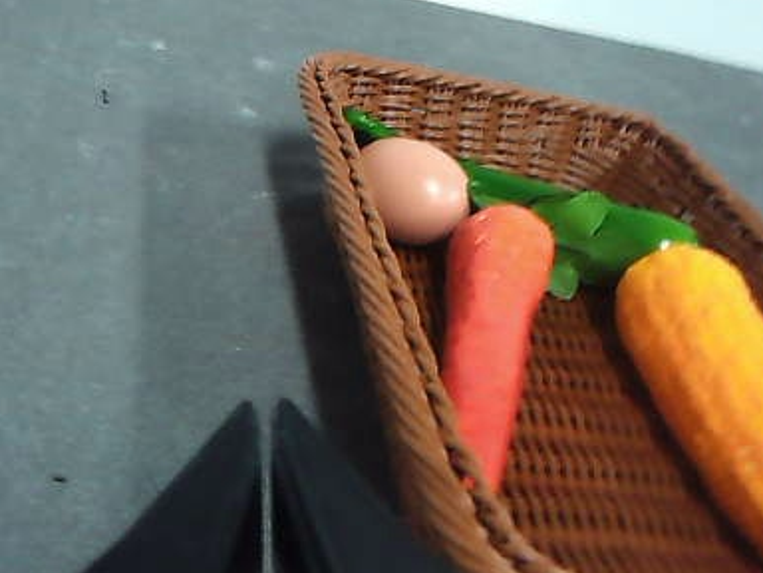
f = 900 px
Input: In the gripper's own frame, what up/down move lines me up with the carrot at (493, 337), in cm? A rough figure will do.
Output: It's 8 centimeters down in the gripper's frame.
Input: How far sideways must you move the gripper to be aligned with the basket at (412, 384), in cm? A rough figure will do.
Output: Approximately 4 centimeters right.
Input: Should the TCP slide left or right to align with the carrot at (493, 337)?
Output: Easy: right.
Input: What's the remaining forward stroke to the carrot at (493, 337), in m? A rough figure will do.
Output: 0.17 meters in the pointing direction.
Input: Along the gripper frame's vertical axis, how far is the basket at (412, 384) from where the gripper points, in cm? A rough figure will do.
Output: Go 6 centimeters down.
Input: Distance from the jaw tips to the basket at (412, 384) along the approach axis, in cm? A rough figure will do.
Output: The basket at (412, 384): 10 centimeters.
